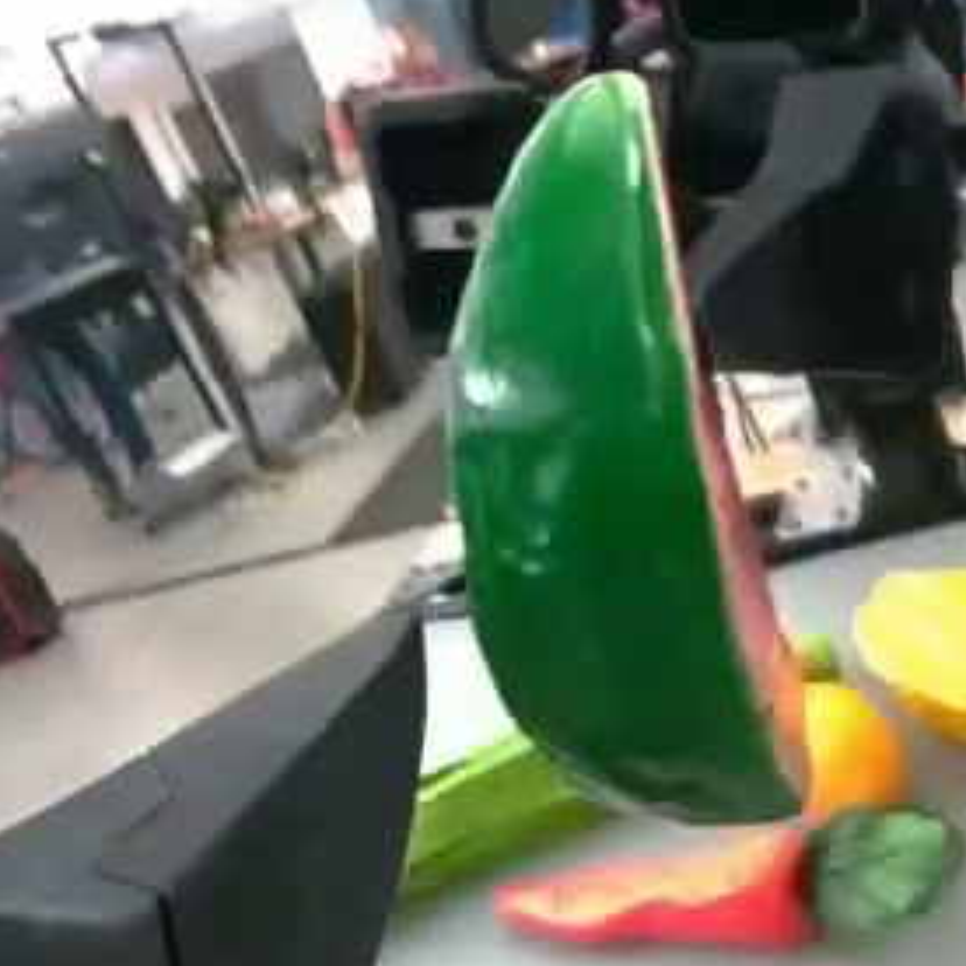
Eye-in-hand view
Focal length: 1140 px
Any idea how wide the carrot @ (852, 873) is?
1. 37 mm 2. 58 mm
1. 37 mm
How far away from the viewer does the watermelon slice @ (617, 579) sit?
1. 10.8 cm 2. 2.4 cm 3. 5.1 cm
1. 10.8 cm
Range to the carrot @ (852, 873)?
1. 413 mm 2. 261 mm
1. 413 mm
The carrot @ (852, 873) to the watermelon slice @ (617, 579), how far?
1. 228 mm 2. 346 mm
2. 346 mm
